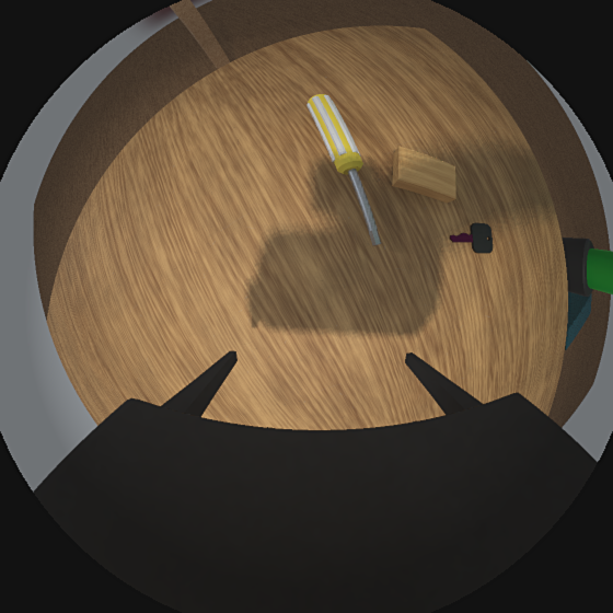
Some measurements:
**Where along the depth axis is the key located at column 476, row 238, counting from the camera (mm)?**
About 121 millimeters

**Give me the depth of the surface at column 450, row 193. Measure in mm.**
About 105 millimeters

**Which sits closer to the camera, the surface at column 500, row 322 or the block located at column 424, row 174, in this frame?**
The block located at column 424, row 174

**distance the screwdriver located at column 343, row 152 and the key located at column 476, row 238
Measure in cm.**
About 12.4 centimeters

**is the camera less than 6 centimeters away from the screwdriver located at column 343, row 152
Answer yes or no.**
No

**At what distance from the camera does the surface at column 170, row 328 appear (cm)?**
About 16.6 centimeters

